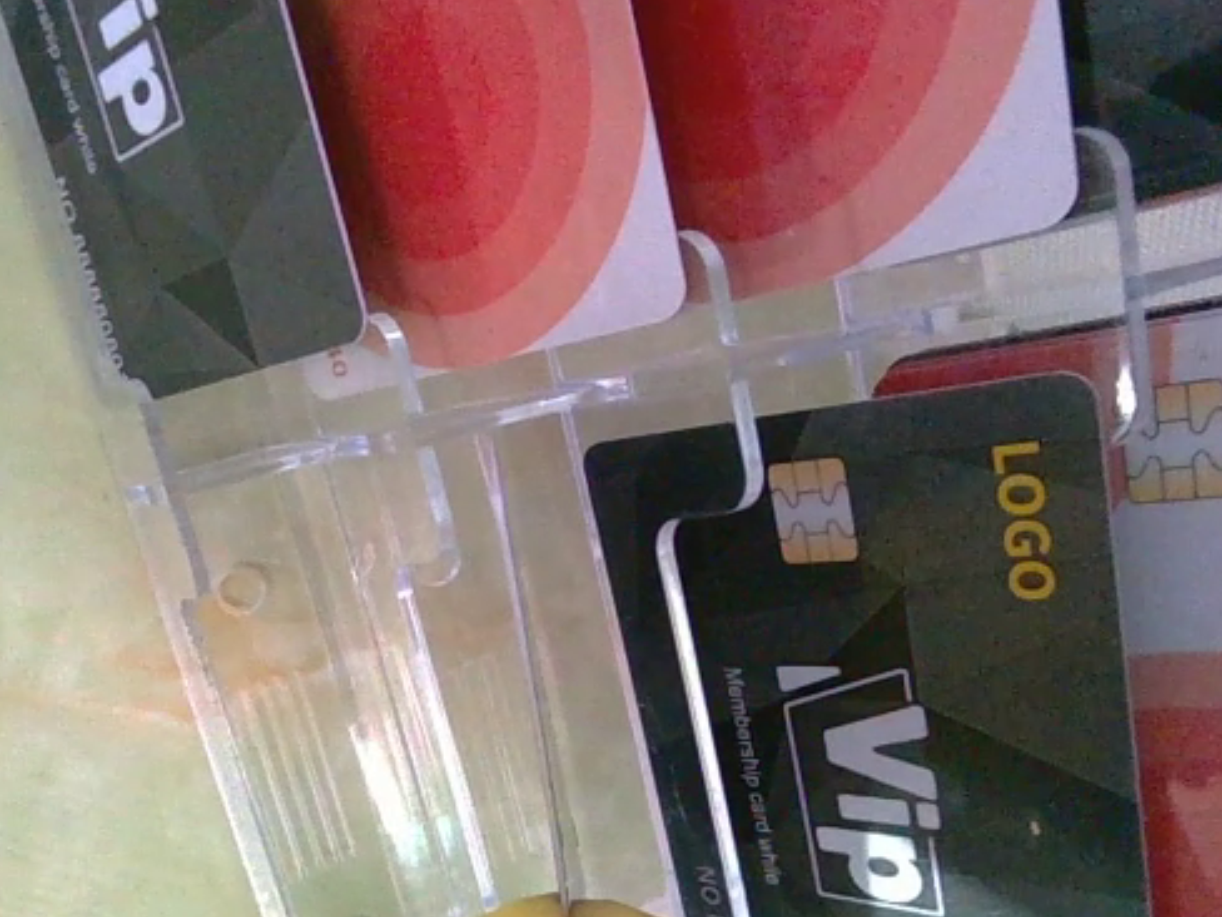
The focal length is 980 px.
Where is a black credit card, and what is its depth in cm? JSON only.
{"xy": [880, 680], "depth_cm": 10.2}
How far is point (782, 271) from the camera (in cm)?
9.2
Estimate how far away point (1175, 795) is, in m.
0.098
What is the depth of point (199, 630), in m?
0.146
